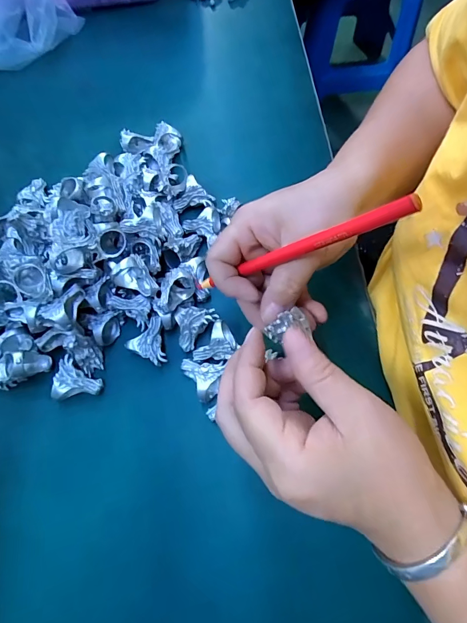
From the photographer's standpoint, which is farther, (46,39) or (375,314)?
(46,39)

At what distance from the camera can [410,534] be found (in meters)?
0.180

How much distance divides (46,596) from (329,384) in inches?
9.71

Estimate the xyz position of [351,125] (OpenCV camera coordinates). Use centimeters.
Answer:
(40.5, -64.4, 117.5)

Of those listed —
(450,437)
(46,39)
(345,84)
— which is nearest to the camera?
(450,437)

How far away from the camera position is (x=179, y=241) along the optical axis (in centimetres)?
32.3

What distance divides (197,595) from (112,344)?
0.184 m

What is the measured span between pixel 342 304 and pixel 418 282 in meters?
0.093

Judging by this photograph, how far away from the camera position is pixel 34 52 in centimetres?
41.5

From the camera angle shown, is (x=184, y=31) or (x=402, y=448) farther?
(x=184, y=31)

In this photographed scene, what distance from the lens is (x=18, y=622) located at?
10.83 inches

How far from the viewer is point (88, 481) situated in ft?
0.985

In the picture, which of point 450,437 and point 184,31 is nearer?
point 450,437

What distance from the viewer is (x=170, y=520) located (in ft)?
0.957

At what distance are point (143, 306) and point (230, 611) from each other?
21.4 cm

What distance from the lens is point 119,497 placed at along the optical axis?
0.297 m

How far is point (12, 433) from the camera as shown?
311 mm

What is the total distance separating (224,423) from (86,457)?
155 mm

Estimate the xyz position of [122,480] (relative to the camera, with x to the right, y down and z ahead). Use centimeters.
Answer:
(-8.4, 12.3, 30.0)

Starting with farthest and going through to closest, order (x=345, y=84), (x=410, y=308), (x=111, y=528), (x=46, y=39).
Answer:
(x=345, y=84)
(x=46, y=39)
(x=111, y=528)
(x=410, y=308)

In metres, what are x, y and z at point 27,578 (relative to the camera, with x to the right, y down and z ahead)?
(-0.141, 0.178, 0.283)

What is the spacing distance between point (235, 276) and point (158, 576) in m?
0.212

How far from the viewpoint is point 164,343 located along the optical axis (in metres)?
0.316
